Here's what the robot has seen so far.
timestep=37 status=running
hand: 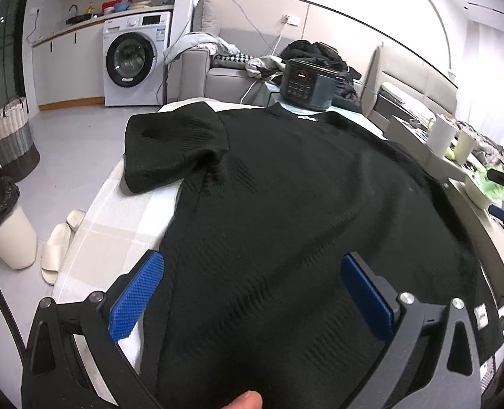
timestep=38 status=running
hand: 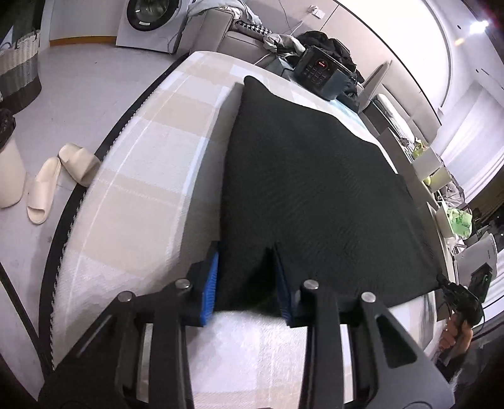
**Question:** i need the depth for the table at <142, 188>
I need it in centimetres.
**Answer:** 14.0

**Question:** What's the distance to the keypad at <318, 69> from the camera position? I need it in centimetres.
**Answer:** 82.0

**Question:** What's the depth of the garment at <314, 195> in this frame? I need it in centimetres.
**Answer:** 21.2

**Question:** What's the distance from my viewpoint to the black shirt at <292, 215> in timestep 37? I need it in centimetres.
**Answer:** 27.7

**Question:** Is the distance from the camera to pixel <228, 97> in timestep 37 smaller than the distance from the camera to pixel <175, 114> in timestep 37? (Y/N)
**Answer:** N

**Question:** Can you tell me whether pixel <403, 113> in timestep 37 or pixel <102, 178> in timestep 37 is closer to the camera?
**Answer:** pixel <102, 178> in timestep 37

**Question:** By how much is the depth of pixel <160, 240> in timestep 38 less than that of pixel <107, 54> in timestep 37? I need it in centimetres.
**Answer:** 122.9

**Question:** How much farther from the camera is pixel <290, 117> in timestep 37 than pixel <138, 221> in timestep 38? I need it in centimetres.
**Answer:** 44.5

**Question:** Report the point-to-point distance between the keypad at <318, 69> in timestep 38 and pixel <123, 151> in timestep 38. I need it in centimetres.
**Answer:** 105.7

